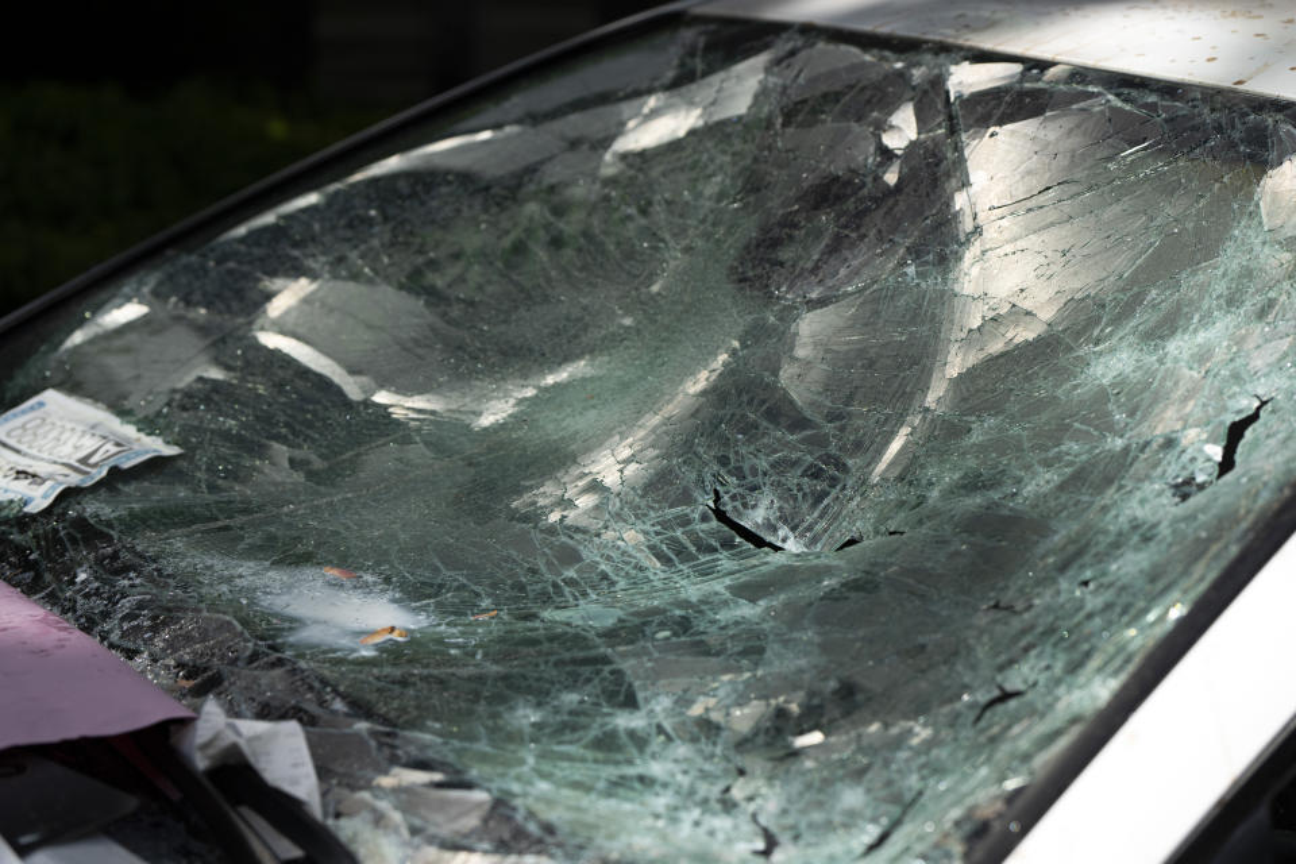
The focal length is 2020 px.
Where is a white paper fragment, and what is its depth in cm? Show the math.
Pixel: (254, 751)
Opposite edges: (185, 726), (319, 780)
Span in the image = √((319 − 185)² + (780 − 726)²) = 144 px
Real span ≈ 11.0 cm
Distance from the camera = focal length × real span ÷ span in the image = 2020 × 11.0 ÷ 144 = 154.3 cm
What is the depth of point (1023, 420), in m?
1.770
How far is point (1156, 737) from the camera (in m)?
1.399
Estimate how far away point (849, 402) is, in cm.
189.5
